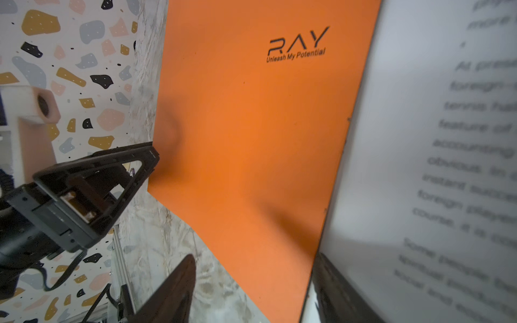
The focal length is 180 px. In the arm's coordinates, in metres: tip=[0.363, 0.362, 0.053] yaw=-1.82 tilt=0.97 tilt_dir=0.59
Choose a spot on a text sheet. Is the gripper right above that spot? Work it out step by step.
Text sheet: pixel (447, 140)
Spot straight below the gripper: (281, 251)
Gap right in the image ≈ 0.074 m
Gap up in the image ≈ 0.053 m
Image right, in the arm's axes = (cos(yaw), sin(yaw)) = (cos(-1.82), sin(-1.82)) = (-0.247, -0.969)
Image up, in the arm's axes = (-sin(yaw), cos(yaw)) = (0.969, -0.247)
Move = gap right × image right + gap up × image up = 0.074 × (-0.247, -0.969) + 0.053 × (0.969, -0.247) = (0.033, -0.085) m
Goal = tip + move = (0.363, 0.362) + (0.033, -0.085) = (0.396, 0.277) m
Distance to move = √(0.033² + (-0.085)²) = 0.091 m
Lined up (within 0.02 m)? 0.091 ≥ 0.02, so no
